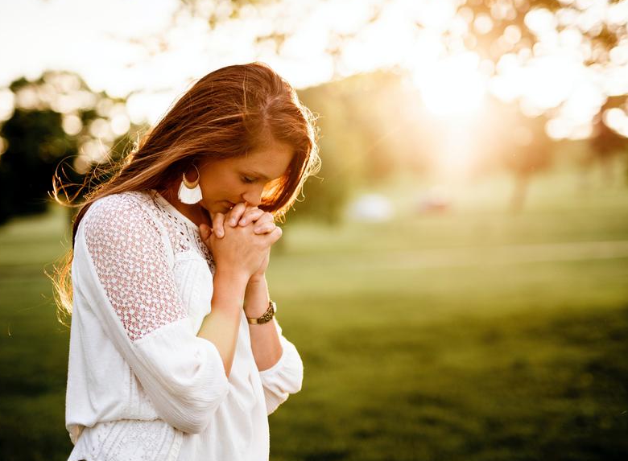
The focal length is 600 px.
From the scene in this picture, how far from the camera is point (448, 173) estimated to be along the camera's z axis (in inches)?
2801

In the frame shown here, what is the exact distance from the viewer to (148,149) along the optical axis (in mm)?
2086

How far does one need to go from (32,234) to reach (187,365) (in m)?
57.1

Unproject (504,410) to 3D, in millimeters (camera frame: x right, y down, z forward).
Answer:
(2160, 2045, 6849)

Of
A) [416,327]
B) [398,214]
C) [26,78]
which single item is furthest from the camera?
[398,214]

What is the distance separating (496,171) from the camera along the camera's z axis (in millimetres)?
65318

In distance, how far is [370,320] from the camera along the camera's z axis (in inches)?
515

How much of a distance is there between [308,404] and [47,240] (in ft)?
148

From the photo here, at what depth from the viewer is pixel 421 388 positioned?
25.8 ft

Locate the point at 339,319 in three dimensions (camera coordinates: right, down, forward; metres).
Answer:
(0.56, 1.96, 13.29)

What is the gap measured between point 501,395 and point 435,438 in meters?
1.72

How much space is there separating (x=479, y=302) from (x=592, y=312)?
2990 mm

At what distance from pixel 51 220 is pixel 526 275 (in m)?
52.5

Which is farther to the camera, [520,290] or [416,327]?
[520,290]

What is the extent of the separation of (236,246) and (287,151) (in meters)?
0.45

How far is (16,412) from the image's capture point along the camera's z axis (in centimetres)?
728

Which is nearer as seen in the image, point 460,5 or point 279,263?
point 460,5

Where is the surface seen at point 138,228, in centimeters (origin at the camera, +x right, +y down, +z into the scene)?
(-51, 0, 176)

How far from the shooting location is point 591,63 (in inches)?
282

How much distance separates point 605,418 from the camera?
20.9ft

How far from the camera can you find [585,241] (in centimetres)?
3343

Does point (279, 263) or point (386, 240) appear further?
point (386, 240)

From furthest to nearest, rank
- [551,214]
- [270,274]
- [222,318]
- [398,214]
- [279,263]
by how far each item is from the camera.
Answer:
[398,214]
[551,214]
[279,263]
[270,274]
[222,318]
